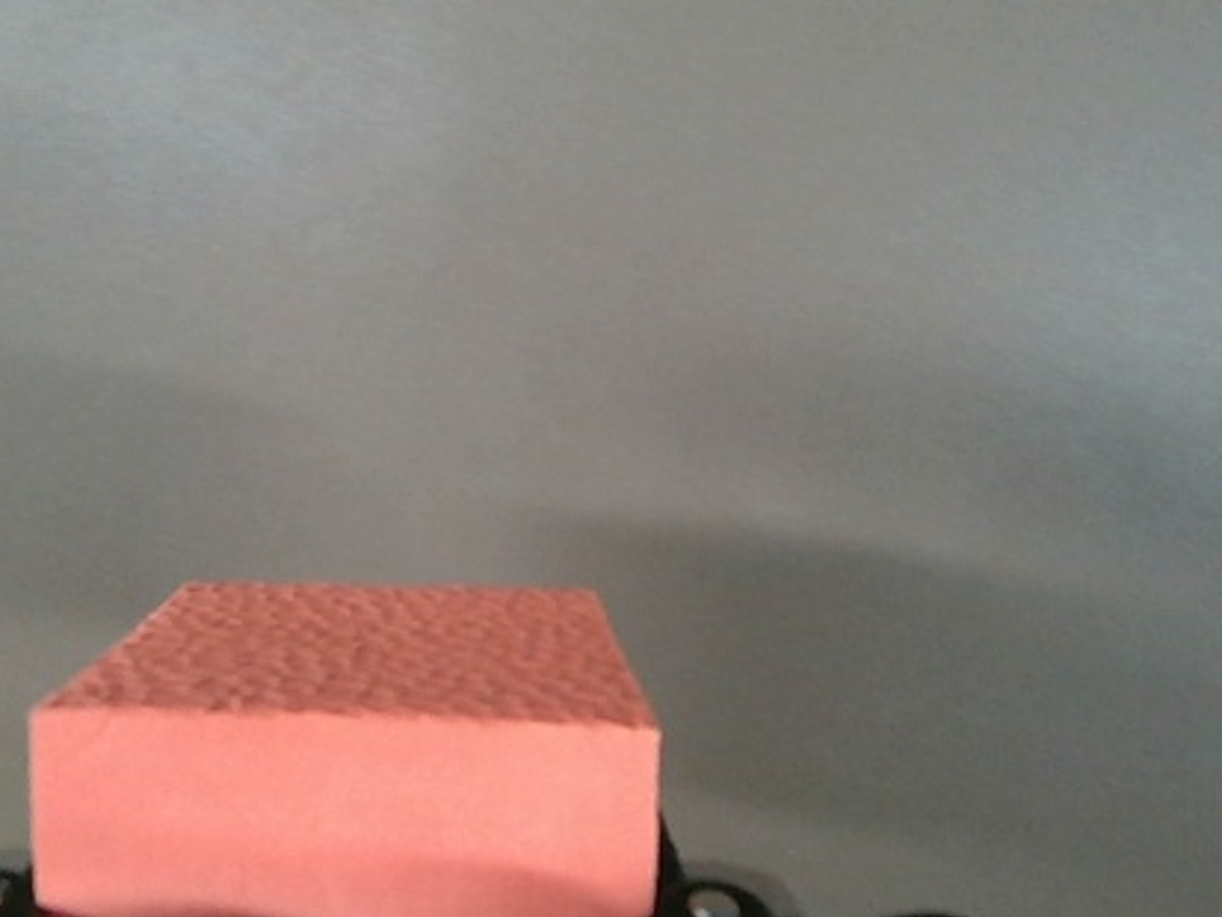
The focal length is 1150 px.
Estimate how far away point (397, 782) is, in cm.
11.2
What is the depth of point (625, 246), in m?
0.292
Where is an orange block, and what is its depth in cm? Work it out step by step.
Position in the image: (344, 817)
Edge pixels: (34, 840), (655, 840)
Span in pixels = 655 − 34 = 621 px
Real span ≈ 6.2 cm
Distance = focal length × real span / span in pixels = 1150 × 6.2 / 621 = 11.5 cm
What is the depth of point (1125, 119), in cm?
27.3
